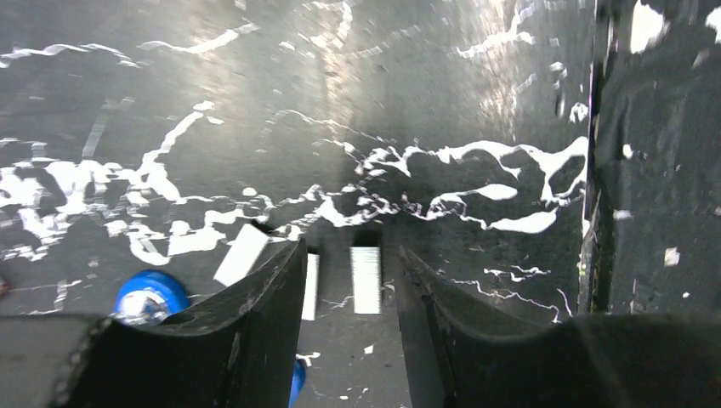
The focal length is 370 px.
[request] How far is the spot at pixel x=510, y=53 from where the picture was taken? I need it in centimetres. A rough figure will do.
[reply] 14 cm, roughly.
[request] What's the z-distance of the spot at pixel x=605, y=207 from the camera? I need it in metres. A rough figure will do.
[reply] Approximately 0.15 m.
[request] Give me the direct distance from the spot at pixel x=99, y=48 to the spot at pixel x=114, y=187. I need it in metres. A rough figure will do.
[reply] It comes to 0.06 m.
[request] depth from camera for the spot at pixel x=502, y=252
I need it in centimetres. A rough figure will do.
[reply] 16 cm from the camera.
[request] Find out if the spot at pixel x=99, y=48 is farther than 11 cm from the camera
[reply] yes
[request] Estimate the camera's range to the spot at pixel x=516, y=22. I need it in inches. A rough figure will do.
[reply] I'd estimate 5 in.
